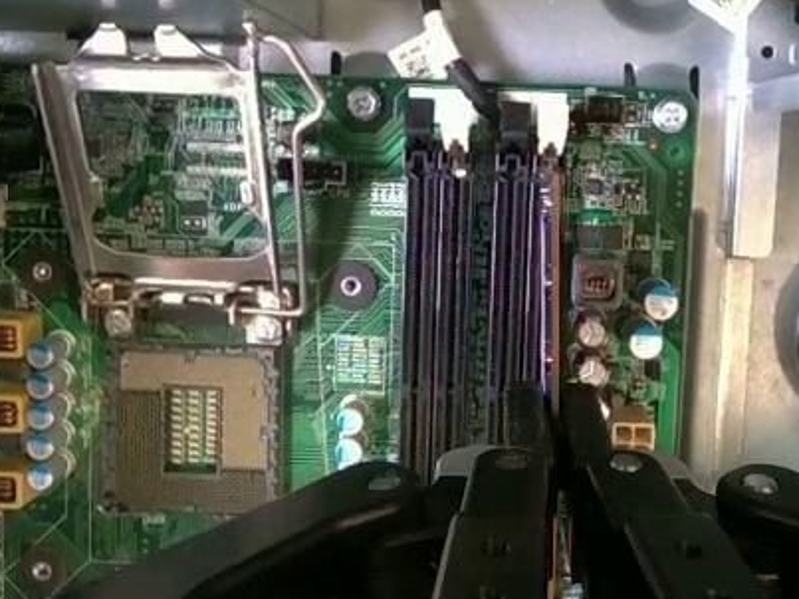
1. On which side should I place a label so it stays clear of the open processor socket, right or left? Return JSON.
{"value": "right"}
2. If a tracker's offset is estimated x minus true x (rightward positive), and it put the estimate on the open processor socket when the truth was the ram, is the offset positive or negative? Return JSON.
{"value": "negative"}
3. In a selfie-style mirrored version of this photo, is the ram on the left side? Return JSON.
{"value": "yes"}
